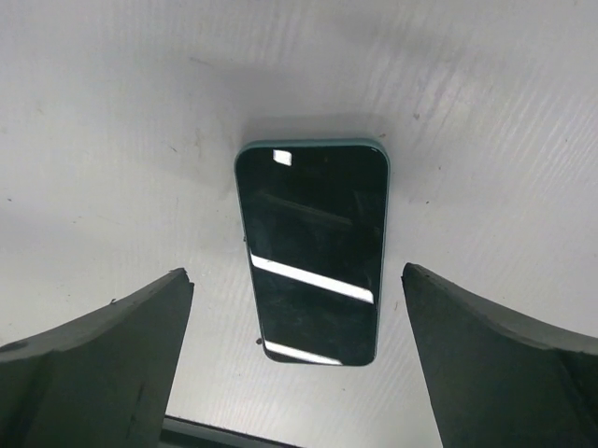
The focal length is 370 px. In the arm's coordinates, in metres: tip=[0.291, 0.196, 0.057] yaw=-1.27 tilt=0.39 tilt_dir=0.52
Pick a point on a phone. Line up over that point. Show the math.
Phone: at (314, 195)
Going straight down, the gripper lands at: (304, 228)
Offset right in the image ≈ 0.005 m
Offset up in the image ≈ 0.018 m
Image right, in the arm's axes = (cos(yaw), sin(yaw)) = (cos(-1.27), sin(-1.27)) = (0.296, -0.955)
Image up, in the arm's axes = (-sin(yaw), cos(yaw)) = (0.955, 0.296)
Move = offset right × image right + offset up × image up = 0.005 × (0.296, -0.955) + 0.018 × (0.955, 0.296) = (0.019, 0.001) m
New position = tip + move = (0.291, 0.196) + (0.019, 0.001) = (0.310, 0.197) m
Distance to move = √(0.019² + 0.001²) = 0.019 m
Lined up before the move (within 0.02 m)? 0.019 < 0.02, so yes
